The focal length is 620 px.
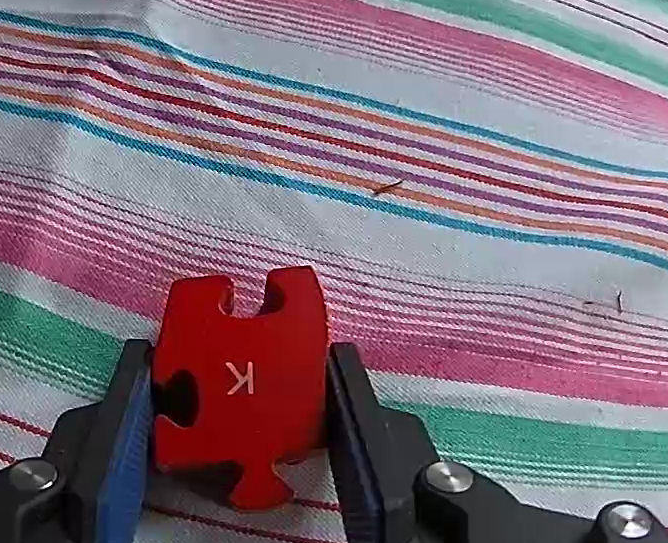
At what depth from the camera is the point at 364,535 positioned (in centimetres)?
8.3

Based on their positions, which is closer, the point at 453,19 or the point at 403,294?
the point at 403,294

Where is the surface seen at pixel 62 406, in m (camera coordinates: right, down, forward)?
(-0.053, 0.028, 0.112)

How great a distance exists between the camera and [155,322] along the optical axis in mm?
125

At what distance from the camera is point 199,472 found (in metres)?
0.11

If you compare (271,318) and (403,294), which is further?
(403,294)

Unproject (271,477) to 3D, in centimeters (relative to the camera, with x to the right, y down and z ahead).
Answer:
(-1.0, 3.7, 10.5)

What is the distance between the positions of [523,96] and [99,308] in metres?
0.13

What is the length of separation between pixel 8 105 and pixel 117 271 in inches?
2.21

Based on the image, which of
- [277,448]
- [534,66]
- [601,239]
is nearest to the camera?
[277,448]

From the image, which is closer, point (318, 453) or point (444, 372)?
point (318, 453)

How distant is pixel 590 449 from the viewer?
133 millimetres

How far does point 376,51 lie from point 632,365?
0.366 feet

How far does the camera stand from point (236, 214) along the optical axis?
0.457 feet

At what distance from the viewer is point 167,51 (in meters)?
0.15

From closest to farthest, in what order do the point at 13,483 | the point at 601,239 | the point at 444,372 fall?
the point at 13,483
the point at 444,372
the point at 601,239

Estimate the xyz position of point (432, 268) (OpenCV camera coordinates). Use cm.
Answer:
(2.3, 0.0, 14.4)

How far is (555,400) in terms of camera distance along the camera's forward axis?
0.14 meters

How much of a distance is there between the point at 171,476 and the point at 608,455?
99mm

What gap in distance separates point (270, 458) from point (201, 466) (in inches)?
0.50

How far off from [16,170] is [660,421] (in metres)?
0.17

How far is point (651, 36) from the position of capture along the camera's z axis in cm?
20.2

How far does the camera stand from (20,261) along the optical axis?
0.400ft
